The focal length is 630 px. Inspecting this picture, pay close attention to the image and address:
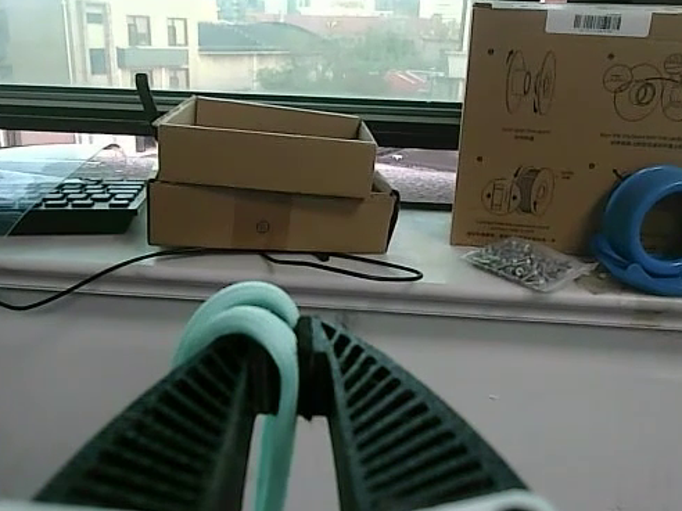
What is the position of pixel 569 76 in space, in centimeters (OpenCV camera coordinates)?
(16.3, -12.8, 45.1)

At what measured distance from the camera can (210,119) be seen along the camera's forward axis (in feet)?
2.004

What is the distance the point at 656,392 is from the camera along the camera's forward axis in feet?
1.585

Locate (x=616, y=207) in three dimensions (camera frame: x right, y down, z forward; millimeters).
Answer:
(202, -36, 470)

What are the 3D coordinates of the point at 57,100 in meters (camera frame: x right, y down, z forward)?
(-0.364, -0.199, 0.789)

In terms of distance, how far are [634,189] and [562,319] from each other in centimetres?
10.7

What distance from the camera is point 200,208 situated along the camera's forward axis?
18.76 inches

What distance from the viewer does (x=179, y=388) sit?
0.107 metres

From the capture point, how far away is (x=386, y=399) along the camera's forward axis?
10.8 centimetres

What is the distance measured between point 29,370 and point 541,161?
0.438 m

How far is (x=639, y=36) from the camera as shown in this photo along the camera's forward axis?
0.438 m

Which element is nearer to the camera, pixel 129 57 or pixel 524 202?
pixel 524 202

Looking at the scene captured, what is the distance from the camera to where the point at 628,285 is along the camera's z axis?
1.565ft

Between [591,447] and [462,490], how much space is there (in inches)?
18.23

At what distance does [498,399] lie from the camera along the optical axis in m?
0.488

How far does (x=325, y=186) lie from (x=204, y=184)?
0.299 ft

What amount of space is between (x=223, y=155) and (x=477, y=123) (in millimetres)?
190

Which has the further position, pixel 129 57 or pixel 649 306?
pixel 129 57

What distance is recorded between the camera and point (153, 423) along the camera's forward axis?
9.9 centimetres

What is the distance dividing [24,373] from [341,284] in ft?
0.896

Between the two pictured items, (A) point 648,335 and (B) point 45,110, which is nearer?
(A) point 648,335
